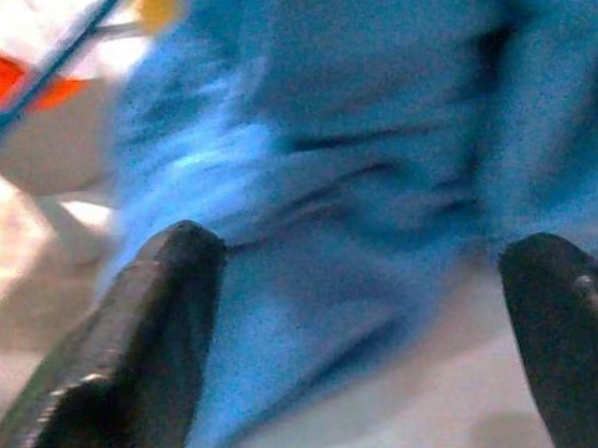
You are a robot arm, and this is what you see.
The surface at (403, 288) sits 13.7 centimeters from the camera.
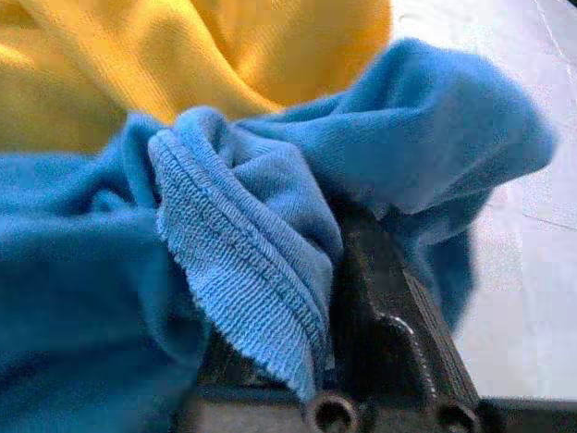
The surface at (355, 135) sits 7.4 centimeters from the camera.
